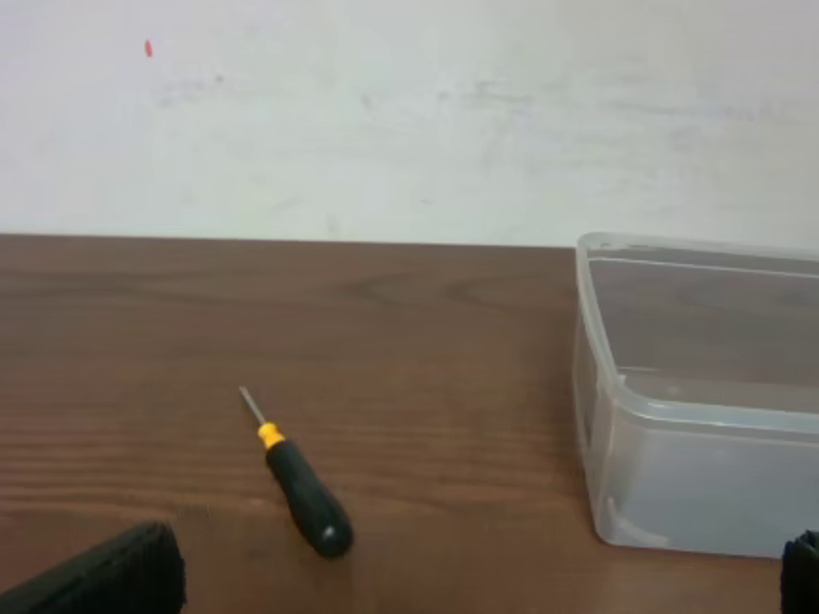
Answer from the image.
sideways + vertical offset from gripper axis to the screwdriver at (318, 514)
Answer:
It's 7.9 cm left and 12.9 cm down in the gripper's frame.
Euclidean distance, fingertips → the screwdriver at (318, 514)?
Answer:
Close to 21.8 cm.
